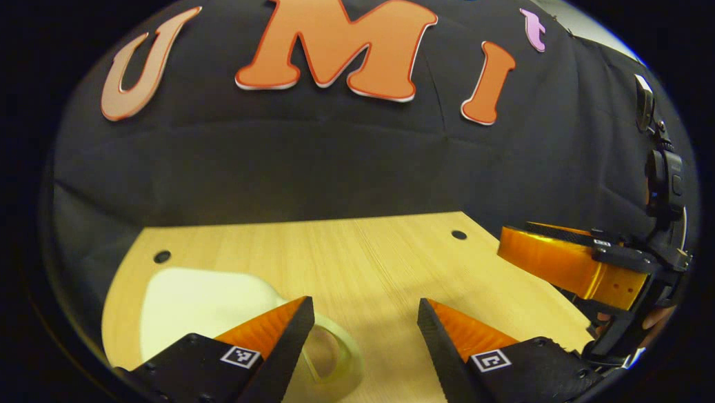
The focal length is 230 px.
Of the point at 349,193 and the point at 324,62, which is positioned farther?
the point at 349,193

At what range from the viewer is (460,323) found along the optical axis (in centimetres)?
9.9

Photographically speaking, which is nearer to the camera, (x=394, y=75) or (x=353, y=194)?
(x=394, y=75)

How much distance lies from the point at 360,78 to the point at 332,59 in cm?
6.2

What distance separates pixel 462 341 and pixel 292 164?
42.3cm

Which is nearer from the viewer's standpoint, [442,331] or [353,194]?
[442,331]

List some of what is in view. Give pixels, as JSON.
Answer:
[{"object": "pale suitcase", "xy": [205, 303]}, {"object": "wooden table", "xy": [370, 259]}]

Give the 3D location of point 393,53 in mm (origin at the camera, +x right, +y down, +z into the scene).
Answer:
(56, -290, 295)

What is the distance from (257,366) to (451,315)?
0.113 m

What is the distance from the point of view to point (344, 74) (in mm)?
315

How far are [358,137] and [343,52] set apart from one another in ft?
0.616

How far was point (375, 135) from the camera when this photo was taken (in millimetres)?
410

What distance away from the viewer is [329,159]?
0.431m

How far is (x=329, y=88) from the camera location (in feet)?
1.101

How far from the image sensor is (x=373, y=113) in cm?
38.0

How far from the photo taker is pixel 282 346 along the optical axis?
0.082 meters

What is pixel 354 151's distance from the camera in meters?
0.424

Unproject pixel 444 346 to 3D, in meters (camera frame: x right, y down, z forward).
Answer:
(0.043, 0.082, 0.082)
